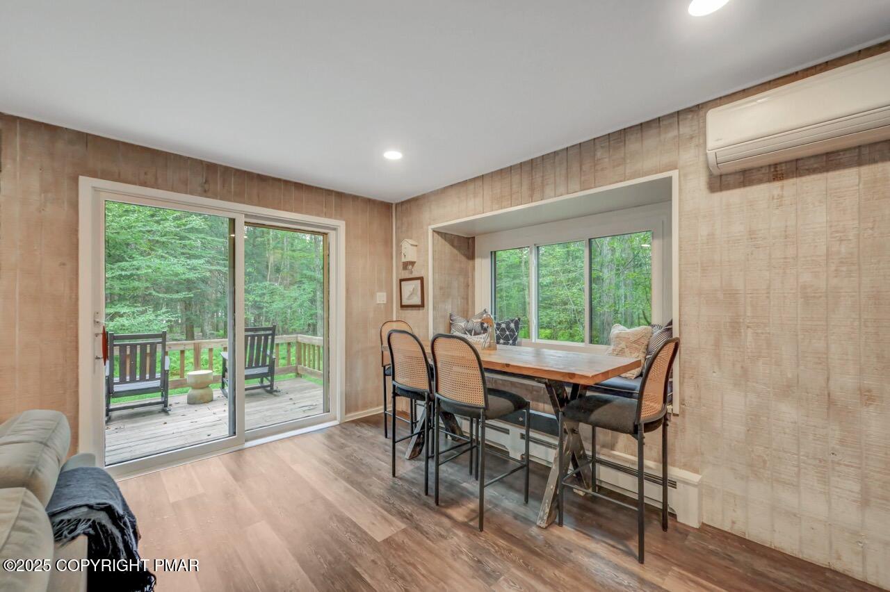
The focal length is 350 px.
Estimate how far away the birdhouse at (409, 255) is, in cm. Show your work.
Edges: (409, 238), (408, 271)
Physical span ≈ 35.4 cm
Span in the image = √((409 − 408)² + (271 − 238)²) = 33 px
Distance from the camera = focal length × physical span ÷ span in the image = 350 × 35.4 ÷ 33 = 375.5 cm
